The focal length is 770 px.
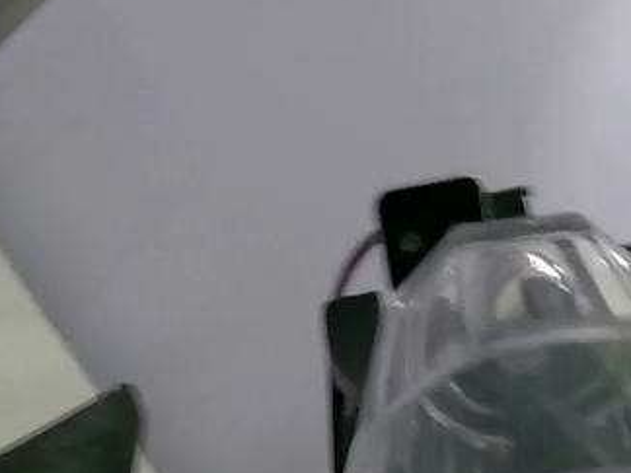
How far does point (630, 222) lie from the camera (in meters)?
0.679

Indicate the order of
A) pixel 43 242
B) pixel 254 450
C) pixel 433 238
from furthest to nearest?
pixel 43 242, pixel 254 450, pixel 433 238

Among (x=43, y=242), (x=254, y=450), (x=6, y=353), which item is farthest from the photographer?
(x=43, y=242)

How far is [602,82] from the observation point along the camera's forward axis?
69.2 centimetres

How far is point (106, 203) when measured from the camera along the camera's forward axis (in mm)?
792

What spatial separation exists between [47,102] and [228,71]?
196 millimetres

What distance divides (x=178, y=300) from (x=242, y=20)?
28.2cm

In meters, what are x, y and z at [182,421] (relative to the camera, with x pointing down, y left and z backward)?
(0.187, 0.134, -0.761)

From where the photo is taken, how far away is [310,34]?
754 mm

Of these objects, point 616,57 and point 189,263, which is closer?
point 616,57

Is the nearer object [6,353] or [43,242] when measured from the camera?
[6,353]

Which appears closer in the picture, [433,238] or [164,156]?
[433,238]

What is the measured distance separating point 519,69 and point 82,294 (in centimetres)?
48.3

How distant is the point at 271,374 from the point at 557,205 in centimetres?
31.6

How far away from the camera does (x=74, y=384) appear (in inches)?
28.04

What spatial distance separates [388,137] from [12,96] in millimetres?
396

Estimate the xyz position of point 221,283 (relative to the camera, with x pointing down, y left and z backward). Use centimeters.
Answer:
(4.7, 9.3, -76.0)

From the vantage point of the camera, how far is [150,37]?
790 millimetres

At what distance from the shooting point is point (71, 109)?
806 mm

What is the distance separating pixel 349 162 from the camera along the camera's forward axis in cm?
73.8

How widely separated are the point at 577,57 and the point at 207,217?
0.379 metres

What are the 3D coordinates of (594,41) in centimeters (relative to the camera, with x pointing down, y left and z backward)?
(-17.5, -25.3, -69.5)

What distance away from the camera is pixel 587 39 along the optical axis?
0.697 m
